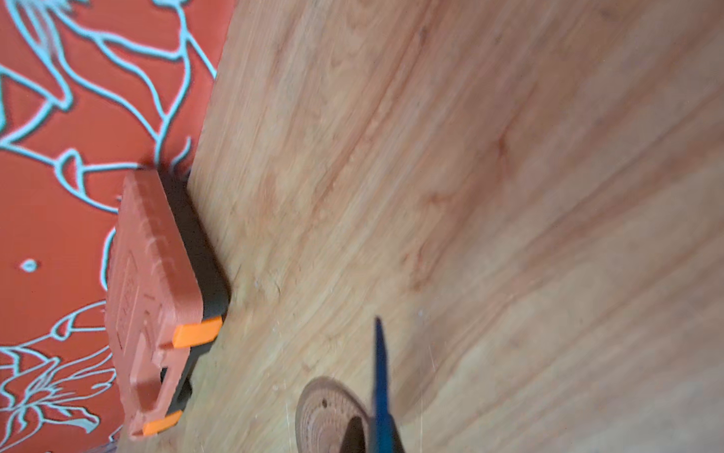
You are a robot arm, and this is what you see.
Find the depth of pixel x=122, y=216. (Unit: millimeters) Just the number.
=> 393
Depth of pixel x=52, y=272 from the viewer? (Unit: millimeters) Just the number.
=> 434
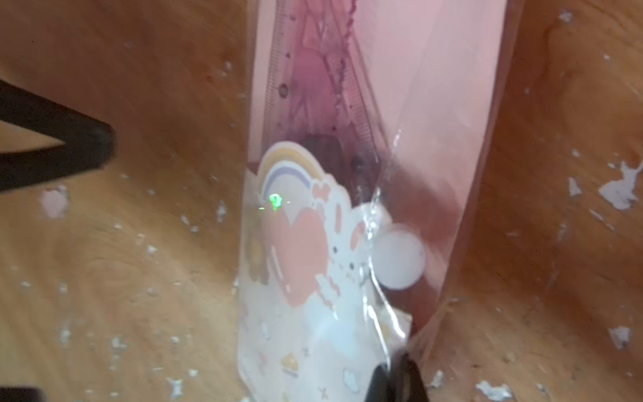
Find the depth of pixel x=572, y=289. (Unit: millimeters) Just the number.
=> 123
Depth of pixel x=523, y=142 from the viewer? (Unit: millimeters) Just the number.
=> 127
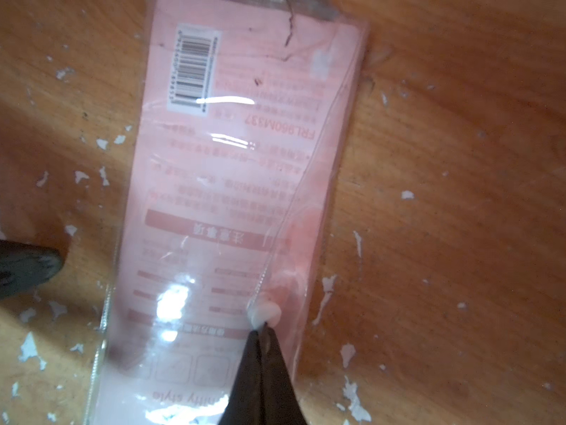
Find the depth of pixel x=144, y=306. (Unit: millimeters) Just the number.
=> 100
Depth of pixel x=105, y=169 from the viewer? (Unit: millimeters) Just the number.
=> 95
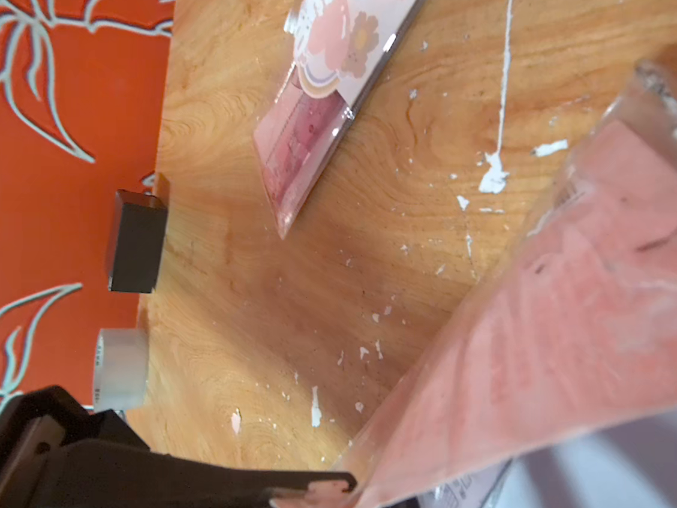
Find the depth of pixel x=343, y=453. (Unit: millimeters) Just the number.
=> 182
Depth of pixel x=252, y=5 from the viewer? (Unit: millimeters) Just the number.
=> 339
